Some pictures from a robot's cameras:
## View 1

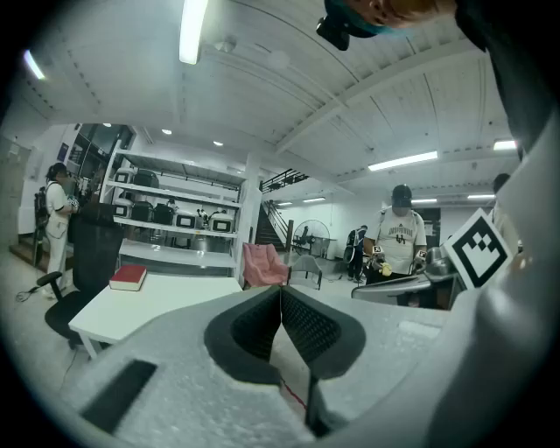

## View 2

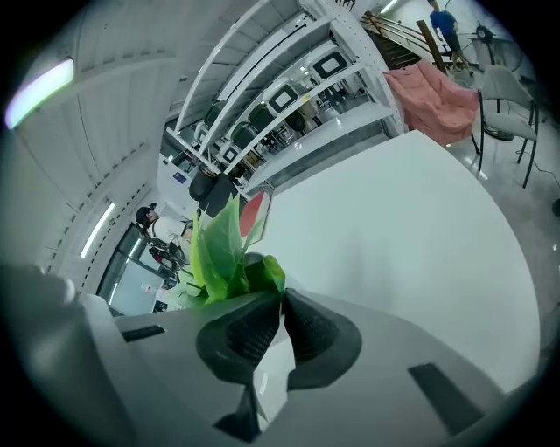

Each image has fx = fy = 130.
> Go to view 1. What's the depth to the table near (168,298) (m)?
0.49 meters
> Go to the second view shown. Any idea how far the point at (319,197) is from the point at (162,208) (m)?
4.71 meters
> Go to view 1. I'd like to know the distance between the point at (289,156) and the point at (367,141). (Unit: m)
1.64 meters
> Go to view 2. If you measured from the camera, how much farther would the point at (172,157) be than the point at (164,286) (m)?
0.89 meters
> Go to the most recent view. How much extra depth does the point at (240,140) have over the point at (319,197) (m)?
0.95 meters
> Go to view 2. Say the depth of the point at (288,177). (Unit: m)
2.25 meters
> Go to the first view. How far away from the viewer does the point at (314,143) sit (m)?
2.41 meters
